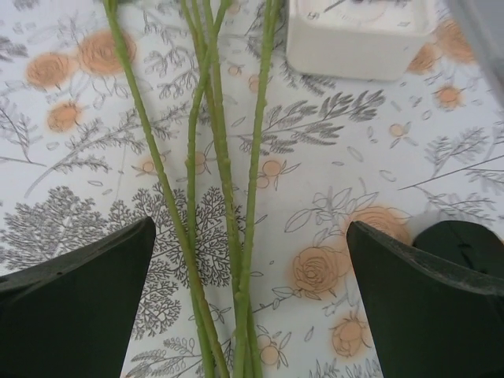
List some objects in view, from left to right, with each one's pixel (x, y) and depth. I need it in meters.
- green plant stem: [200, 291], 0.167 m
- green plant stem: [205, 350], 0.164 m
- green plant stem: [272, 11], 0.229 m
- white plastic container: [379, 39], 0.184 m

